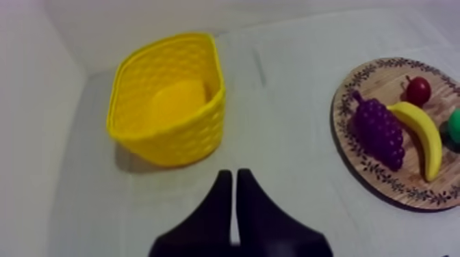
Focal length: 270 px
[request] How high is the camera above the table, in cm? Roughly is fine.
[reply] 37
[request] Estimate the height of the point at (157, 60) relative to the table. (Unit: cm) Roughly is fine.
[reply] 8
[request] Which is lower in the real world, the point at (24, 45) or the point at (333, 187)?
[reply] point at (333, 187)
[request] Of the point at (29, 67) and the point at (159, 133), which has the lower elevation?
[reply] point at (159, 133)
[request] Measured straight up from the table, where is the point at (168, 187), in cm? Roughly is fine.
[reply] 0
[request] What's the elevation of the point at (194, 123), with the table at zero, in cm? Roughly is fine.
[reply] 10
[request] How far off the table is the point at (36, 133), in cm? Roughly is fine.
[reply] 9
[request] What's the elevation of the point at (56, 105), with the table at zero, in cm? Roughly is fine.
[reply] 6
